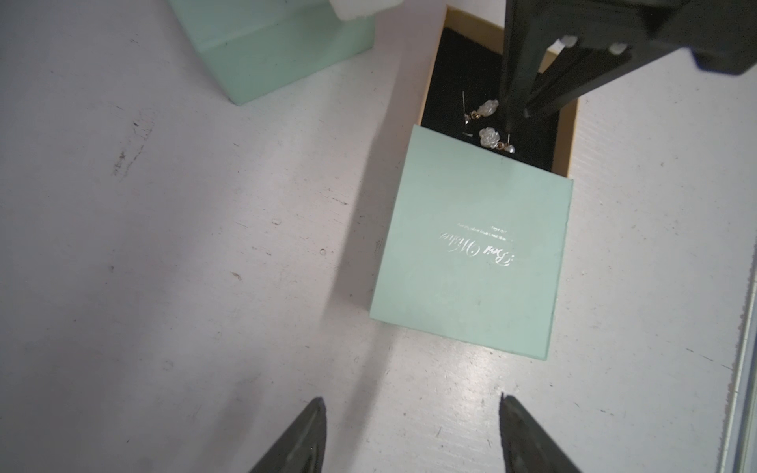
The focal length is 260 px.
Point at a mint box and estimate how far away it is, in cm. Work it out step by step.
Location: (469, 273)
Endpoints: (405, 162), (570, 200)
Apparent span = √((570 − 405)² + (200 − 162)²) = 169 px
Real span ≈ 9.0 cm
Distance from the camera = focal length × real span / apparent span = 260 × 9.0 / 169 = 13.8 cm
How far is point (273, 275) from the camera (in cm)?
14.3
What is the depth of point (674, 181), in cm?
19.3
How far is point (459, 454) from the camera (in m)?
0.152
